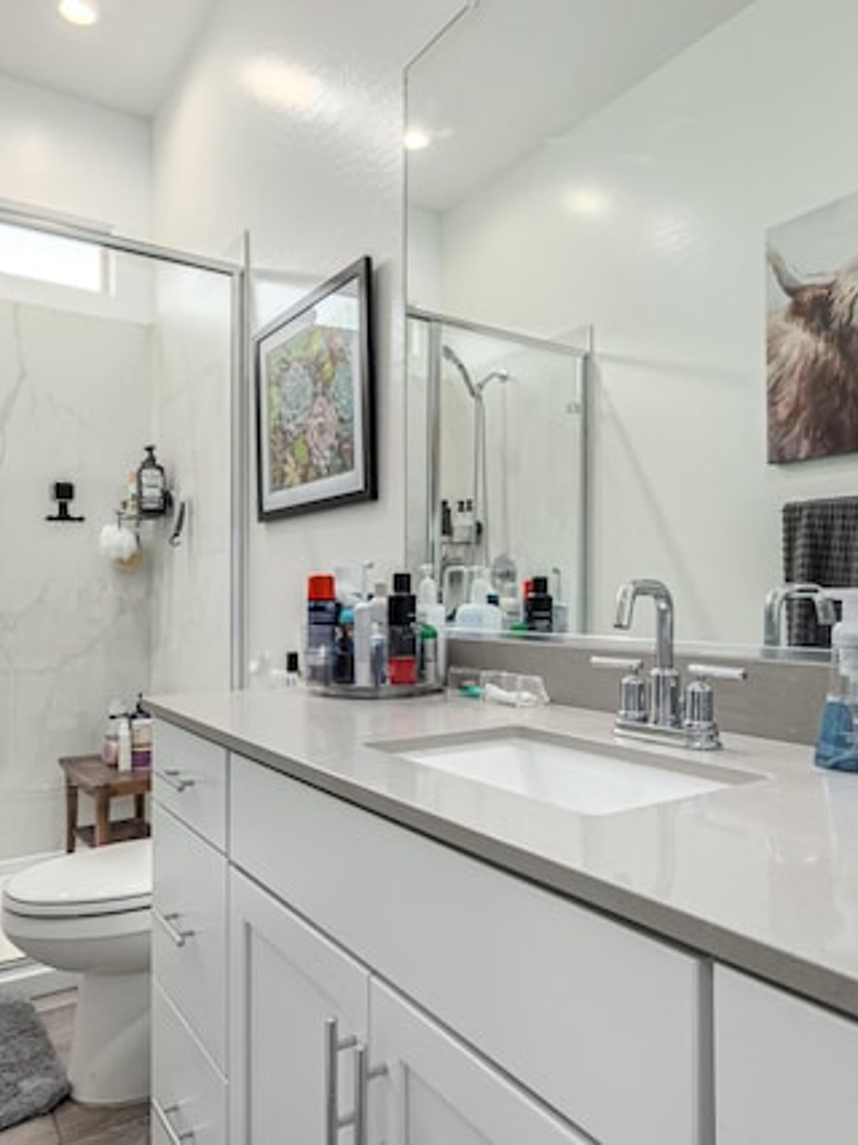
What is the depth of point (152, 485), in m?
2.912
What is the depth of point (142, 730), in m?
2.729
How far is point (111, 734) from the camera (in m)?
2.842
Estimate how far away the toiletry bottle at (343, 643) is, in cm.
154.7
